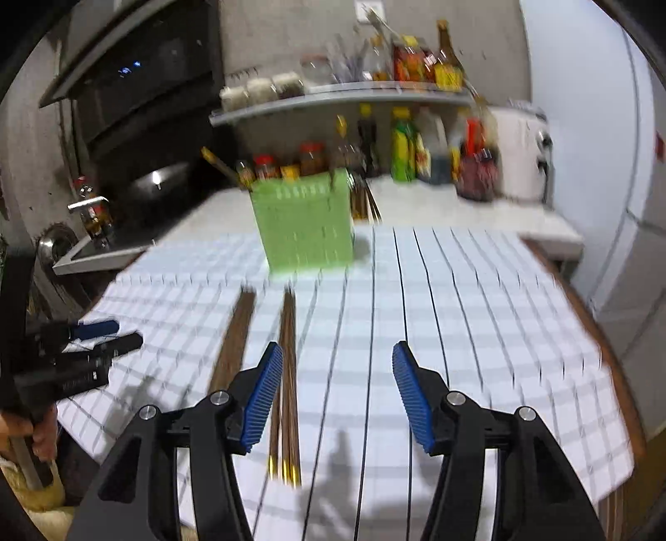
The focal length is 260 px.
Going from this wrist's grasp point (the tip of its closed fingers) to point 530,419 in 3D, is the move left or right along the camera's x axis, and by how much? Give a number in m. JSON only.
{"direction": "right", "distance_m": 0.060}

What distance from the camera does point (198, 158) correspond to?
80.1 centimetres

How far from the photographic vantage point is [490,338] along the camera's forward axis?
259 millimetres

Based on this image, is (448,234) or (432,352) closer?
(432,352)

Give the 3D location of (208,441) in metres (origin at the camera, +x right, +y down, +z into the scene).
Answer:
(-0.035, 0.043, 0.055)

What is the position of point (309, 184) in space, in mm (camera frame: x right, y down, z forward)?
(-44, -162, 390)

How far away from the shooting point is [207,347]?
0.950 ft

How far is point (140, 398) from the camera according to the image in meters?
0.224

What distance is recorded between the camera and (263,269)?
417 mm

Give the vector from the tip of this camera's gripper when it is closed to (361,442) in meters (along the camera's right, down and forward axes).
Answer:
(0.021, 0.100, 0.061)

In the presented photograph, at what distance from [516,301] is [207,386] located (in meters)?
0.411

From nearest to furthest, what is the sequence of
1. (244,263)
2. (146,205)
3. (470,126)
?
(244,263) < (470,126) < (146,205)

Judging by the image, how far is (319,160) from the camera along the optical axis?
744mm

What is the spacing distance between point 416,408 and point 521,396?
0.207m

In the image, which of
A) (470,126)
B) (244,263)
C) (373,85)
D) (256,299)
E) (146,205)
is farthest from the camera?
(146,205)

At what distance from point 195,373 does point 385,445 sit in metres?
0.222

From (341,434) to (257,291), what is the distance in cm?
24.2

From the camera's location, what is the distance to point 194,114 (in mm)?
677

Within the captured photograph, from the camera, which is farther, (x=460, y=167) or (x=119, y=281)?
(x=460, y=167)

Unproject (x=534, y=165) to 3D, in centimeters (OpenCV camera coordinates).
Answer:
(56.1, -33.6, 50.4)

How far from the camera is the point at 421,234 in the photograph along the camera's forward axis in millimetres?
467

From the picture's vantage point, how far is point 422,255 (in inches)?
16.07

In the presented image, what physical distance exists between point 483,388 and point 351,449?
0.466ft

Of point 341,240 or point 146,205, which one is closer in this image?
point 341,240

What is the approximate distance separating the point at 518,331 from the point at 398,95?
64.4 centimetres

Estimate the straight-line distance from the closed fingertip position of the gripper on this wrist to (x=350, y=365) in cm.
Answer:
13.8

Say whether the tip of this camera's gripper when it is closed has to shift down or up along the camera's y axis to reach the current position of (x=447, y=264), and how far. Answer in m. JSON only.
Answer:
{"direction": "up", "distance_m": 0.069}
